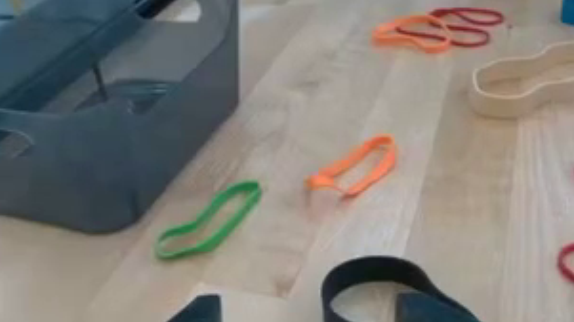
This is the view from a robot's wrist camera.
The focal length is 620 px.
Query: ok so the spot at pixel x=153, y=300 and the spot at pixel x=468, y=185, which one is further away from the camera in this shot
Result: In this photo, of the spot at pixel x=153, y=300 and the spot at pixel x=468, y=185, the more distant one is the spot at pixel x=468, y=185.
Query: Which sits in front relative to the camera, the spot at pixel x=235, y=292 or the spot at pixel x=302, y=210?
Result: Checking the spot at pixel x=235, y=292 against the spot at pixel x=302, y=210, the one with less depth is the spot at pixel x=235, y=292.
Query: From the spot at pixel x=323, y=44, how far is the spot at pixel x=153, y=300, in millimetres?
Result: Measured in 3D, the distance from the spot at pixel x=323, y=44 to the spot at pixel x=153, y=300 is 306 mm.
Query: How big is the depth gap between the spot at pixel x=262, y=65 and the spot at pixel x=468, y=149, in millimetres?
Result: The camera's distance to the spot at pixel x=262, y=65 is greater than its distance to the spot at pixel x=468, y=149 by 123 mm.
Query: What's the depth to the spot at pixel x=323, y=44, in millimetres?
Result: From where the picture was taken, the spot at pixel x=323, y=44 is about 534 mm away.
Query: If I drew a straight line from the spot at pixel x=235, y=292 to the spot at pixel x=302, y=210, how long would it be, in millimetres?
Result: The vector from the spot at pixel x=235, y=292 to the spot at pixel x=302, y=210 has a length of 71 mm.
